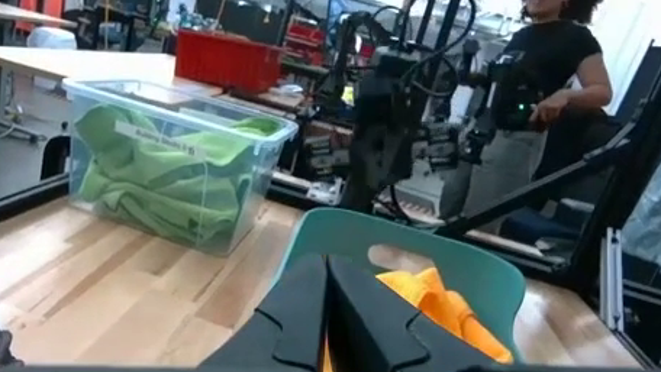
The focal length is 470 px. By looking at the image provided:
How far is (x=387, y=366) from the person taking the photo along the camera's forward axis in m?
0.063

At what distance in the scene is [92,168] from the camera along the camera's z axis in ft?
1.736

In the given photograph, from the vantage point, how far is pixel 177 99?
25.74 inches

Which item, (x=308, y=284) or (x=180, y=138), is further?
(x=180, y=138)

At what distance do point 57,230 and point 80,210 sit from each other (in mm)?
63

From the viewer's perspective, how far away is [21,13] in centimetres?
285.7

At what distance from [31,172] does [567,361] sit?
2998mm

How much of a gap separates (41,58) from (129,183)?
1387 millimetres

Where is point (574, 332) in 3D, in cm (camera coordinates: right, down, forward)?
(30.4, 18.4, 61.2)

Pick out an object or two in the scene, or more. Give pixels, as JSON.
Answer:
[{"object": "person", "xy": [544, 68]}]

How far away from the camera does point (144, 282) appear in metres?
0.434

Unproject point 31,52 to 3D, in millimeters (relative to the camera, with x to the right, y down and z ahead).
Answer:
(-1120, -500, 1654)

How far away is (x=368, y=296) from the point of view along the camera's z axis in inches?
3.19

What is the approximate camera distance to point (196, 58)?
2080 millimetres

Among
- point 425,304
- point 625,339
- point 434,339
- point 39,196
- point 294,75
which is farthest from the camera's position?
point 294,75

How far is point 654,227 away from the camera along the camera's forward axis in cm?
317.2

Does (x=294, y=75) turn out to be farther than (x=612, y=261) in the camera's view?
Yes

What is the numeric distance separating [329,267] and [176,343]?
1.047 feet
